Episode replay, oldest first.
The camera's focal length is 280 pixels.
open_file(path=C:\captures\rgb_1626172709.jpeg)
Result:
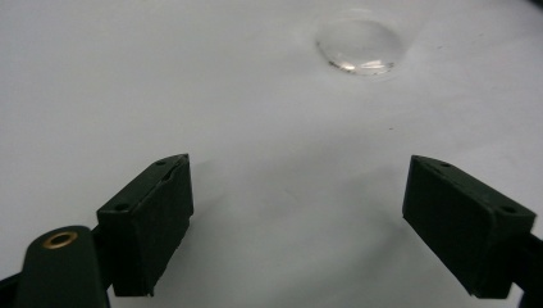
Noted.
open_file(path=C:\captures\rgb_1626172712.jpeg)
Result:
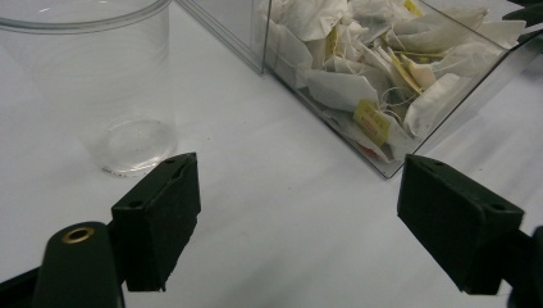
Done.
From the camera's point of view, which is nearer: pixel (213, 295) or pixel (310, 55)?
pixel (213, 295)
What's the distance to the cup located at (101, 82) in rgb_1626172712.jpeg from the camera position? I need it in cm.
11.1
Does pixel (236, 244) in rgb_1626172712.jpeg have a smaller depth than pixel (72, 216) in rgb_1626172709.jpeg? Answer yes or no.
No
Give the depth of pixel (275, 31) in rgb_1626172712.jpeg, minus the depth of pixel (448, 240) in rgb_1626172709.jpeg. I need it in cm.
13.4
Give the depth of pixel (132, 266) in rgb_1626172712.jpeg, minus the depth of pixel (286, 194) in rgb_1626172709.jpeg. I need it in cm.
-4.5
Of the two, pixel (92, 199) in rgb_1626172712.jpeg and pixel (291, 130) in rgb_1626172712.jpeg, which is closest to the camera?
pixel (92, 199) in rgb_1626172712.jpeg
